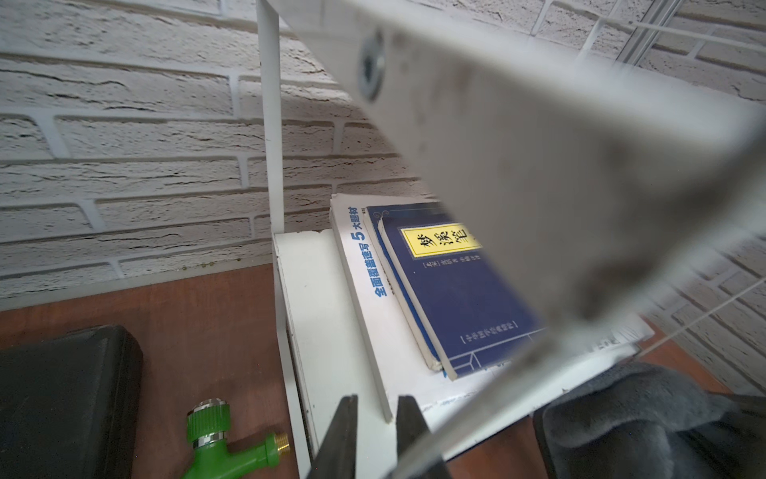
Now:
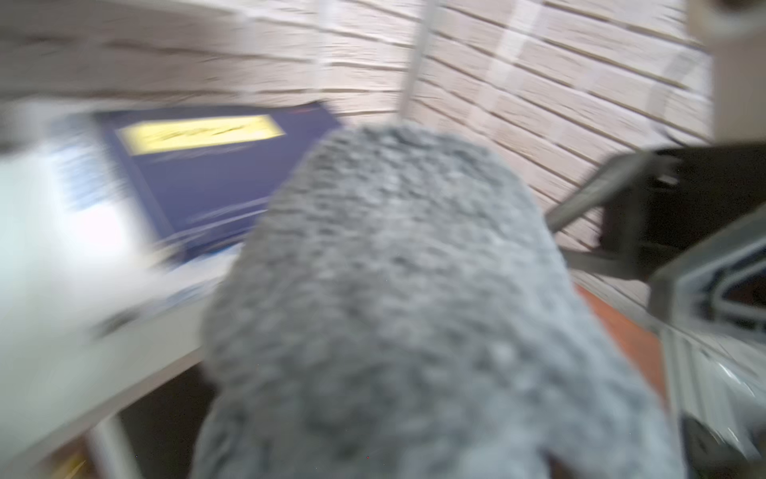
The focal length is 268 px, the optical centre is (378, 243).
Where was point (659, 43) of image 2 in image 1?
out of view
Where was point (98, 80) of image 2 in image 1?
[337, 149]
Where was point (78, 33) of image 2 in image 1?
[338, 120]
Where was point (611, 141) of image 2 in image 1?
out of view
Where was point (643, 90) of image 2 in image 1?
out of view
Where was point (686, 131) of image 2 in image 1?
out of view
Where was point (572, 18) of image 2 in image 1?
out of view
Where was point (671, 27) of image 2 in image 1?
out of view
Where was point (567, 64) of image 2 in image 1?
out of view
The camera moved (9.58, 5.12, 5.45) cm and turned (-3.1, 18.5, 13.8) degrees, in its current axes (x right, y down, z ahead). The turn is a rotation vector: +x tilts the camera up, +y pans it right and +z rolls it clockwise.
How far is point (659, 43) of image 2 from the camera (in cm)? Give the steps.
In image 1: out of view, so can't triangulate
Depth by eye ~ 41.4 cm
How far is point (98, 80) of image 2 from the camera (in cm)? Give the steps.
In image 1: (337, 149)
Lens distortion: small, but non-square pixels can throw off triangulation
Depth by eye ~ 30.1 cm
